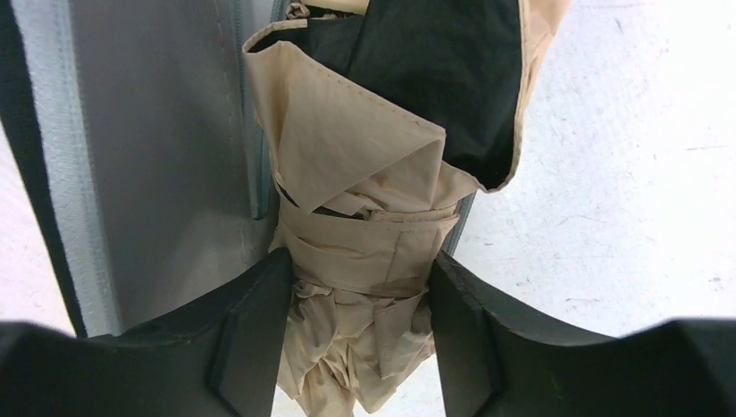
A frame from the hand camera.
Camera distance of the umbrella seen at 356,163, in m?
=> Roughly 0.097 m.
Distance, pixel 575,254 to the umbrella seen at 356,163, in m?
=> Roughly 0.164 m.
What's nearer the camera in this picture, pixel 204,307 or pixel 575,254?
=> Pixel 204,307.
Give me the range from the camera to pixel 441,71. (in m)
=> Roughly 0.091 m.
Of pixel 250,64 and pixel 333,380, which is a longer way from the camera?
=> Pixel 333,380.
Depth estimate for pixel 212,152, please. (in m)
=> Roughly 0.140 m.
